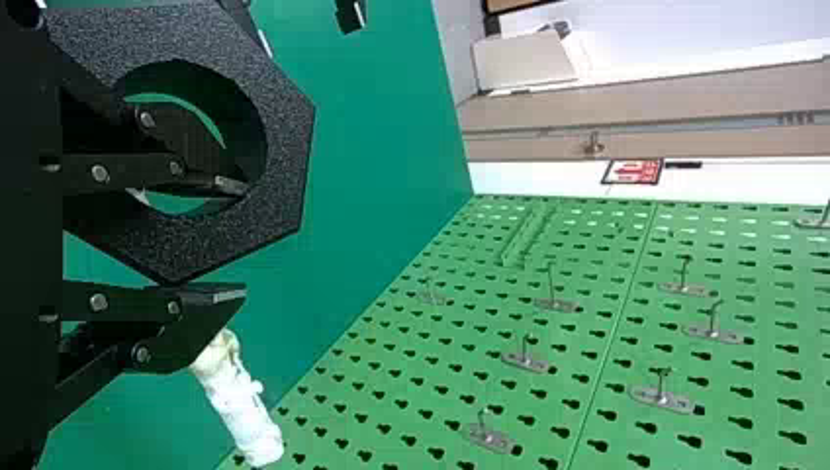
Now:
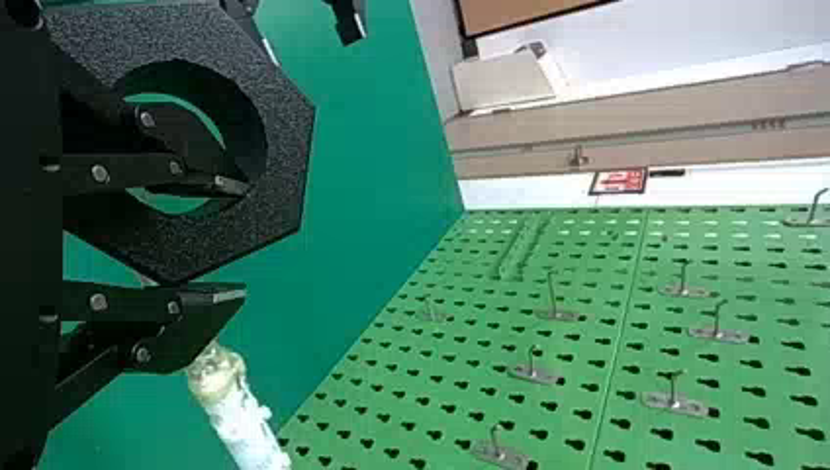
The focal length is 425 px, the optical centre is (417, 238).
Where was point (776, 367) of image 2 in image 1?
[767, 369]
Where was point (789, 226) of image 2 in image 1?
[800, 227]
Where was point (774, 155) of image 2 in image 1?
[796, 152]
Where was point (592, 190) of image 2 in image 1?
[604, 180]
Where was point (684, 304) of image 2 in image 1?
[682, 301]
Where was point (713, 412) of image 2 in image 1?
[699, 409]
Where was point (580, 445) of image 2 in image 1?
[565, 433]
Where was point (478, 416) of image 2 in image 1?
[469, 398]
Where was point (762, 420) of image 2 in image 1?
[746, 420]
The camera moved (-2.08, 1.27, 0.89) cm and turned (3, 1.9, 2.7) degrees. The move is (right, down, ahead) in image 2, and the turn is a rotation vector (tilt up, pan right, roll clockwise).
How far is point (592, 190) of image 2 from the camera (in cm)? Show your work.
In image 1: (604, 180)
Lens distortion: small
With the camera's turn undone = (604, 180) rotated by (-3, -1.9, -2.7) degrees = (584, 195)
Disparity in x = 584 - 592 = -8 px, too small to triangulate
Depth by eye ≈ 142.5 cm
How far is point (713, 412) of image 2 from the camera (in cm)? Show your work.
In image 1: (699, 409)
Lens distortion: small
With the camera's turn undone = (699, 409) rotated by (-3, -1.9, -2.7) degrees = (693, 418)
Disparity in x = 693 - 713 = -20 px
Pixels from centre = 693 - 417 = 276 px
Depth = (focal length * move right - pixels from centre * move ahead) / disparity = (425 * (-2.08) - 276 * 0.89) / (-20) = (-884 - 245.64) / (-20) = -1129.64 / (-20) = 56.5 cm
